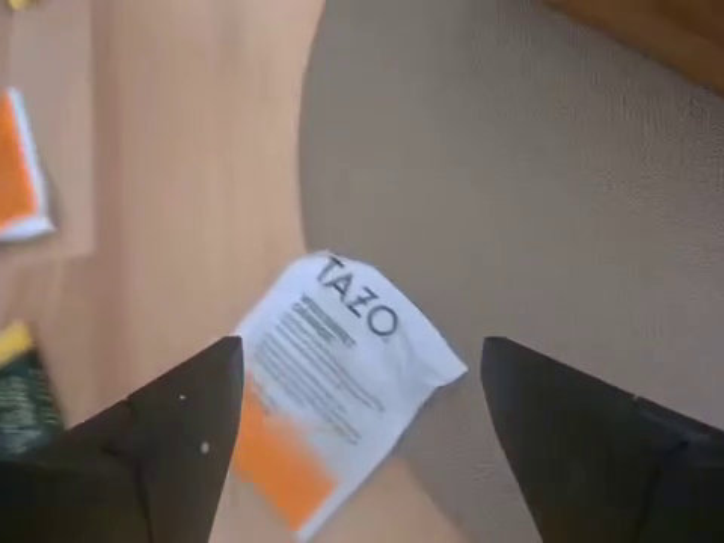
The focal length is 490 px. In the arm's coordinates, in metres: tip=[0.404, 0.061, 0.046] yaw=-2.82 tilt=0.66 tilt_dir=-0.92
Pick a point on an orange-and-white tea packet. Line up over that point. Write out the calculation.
Orange-and-white tea packet: at (334, 383)
Spot straight below the gripper: (393, 373)
Gap right in the picture: about -0.020 m
Gap up in the picture: about -0.003 m
Picture right, in the arm's axes = (cos(yaw), sin(yaw)) = (cos(-2.82), sin(-2.82)) = (-0.949, -0.316)
Picture up, in the arm's axes = (-sin(yaw), cos(yaw)) = (0.316, -0.949)
Move = gap right * picture right + gap up * picture up = -0.020 * (-0.949, -0.316) + (-0.003) * (0.316, -0.949) = (0.018, 0.009) m
Target = tip + move = (0.404, 0.061) + (0.018, 0.009) = (0.422, 0.070) m
Length of the move = sqrt(0.018^2 + 0.009^2) = 0.02012 m
Lined up before the move (within 0.02 m)? 0.02012 >= 0.02, so no
